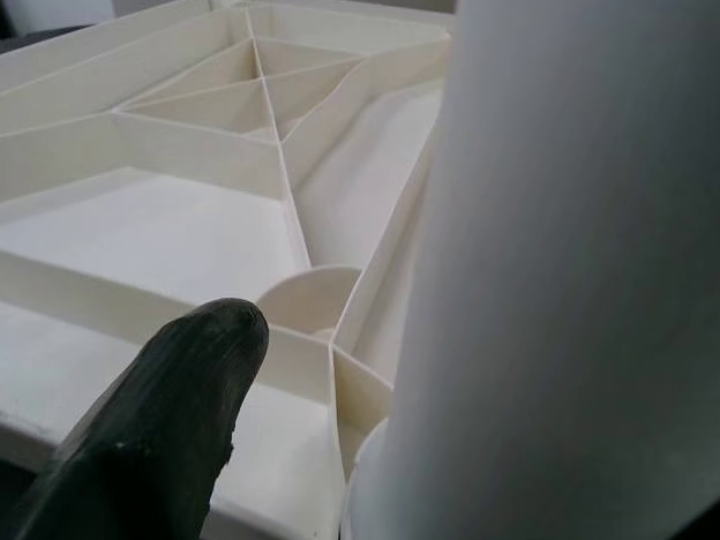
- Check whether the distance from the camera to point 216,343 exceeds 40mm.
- yes
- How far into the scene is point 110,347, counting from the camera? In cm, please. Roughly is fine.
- 14cm
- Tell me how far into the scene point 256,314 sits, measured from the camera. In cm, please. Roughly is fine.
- 9cm
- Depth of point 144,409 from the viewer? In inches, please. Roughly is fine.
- 2in
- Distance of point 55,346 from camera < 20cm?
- yes
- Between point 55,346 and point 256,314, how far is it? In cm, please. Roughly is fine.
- 8cm
